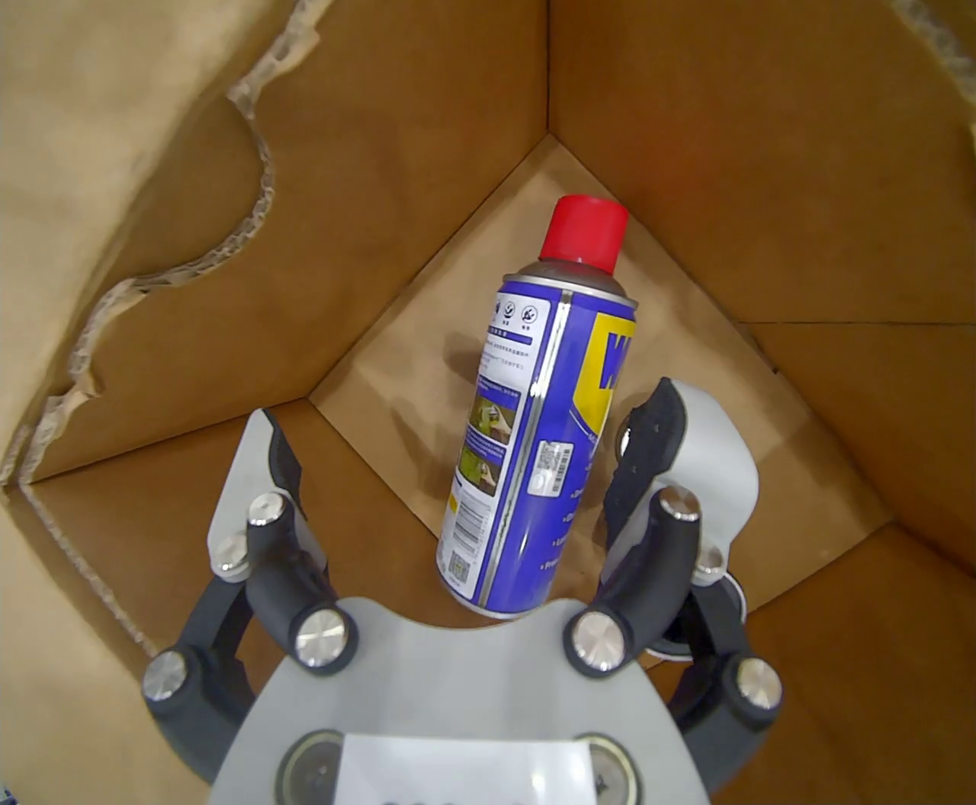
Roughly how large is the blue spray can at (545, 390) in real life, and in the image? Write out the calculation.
Real span ~ 19.3 cm
Edge pixels: (486, 615), (595, 200)
Span in pixels = sqrt((595 - 486)**2 + (615 - 200)**2) = 429 px
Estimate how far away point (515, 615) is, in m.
0.175
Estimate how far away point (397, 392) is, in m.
0.228
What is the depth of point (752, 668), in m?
0.060
